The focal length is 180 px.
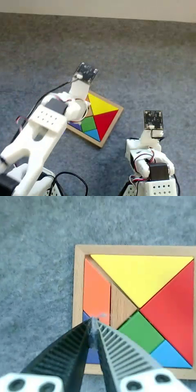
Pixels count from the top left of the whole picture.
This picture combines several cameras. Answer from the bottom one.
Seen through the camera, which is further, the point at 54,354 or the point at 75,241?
the point at 75,241

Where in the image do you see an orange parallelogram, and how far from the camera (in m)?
(96, 292), 0.177 m

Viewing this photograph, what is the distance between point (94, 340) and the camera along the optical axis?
0.119 metres

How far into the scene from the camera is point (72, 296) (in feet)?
0.608

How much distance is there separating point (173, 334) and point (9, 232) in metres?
0.191

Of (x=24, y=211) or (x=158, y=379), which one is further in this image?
(x=24, y=211)

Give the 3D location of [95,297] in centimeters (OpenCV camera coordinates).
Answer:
(-0.2, 0.4, 17.7)

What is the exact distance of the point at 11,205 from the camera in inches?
7.65

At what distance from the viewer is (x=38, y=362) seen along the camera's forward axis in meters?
0.086

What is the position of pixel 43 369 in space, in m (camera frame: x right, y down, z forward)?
(-0.024, 0.033, 0.082)

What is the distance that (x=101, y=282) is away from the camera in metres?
0.177

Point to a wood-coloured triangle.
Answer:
(120, 306)

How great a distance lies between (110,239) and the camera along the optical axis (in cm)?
18.5

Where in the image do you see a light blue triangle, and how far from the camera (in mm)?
(168, 355), 166 mm

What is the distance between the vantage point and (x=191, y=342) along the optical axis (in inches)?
6.52

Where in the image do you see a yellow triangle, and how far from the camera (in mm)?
(141,271), 172 mm

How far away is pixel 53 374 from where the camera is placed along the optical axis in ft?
0.260

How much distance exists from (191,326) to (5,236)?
0.663 ft

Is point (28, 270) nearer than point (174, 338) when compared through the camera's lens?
No

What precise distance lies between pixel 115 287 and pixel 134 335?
48 millimetres

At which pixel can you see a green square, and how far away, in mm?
(140, 332), 169 mm

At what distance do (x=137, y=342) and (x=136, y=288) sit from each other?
0.050 meters

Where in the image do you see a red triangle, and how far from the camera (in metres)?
(174, 308), 0.168 metres
